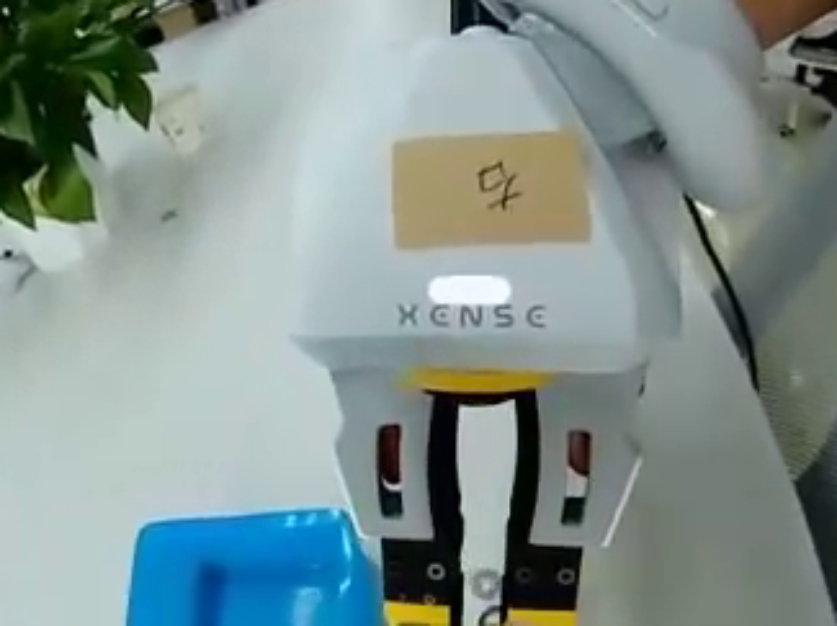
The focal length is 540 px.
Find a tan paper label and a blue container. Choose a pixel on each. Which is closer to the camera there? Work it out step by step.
Tan paper label: at (488, 186), depth ≈ 6.6 cm
Blue container: at (248, 604), depth ≈ 25.9 cm
Comparison: 6.6 < 25.9
Closer to the camera: tan paper label
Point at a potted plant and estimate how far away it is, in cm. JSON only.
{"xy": [52, 45], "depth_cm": 31.9}
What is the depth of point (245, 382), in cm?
35.5
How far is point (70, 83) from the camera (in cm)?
36.8
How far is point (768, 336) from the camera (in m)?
0.321
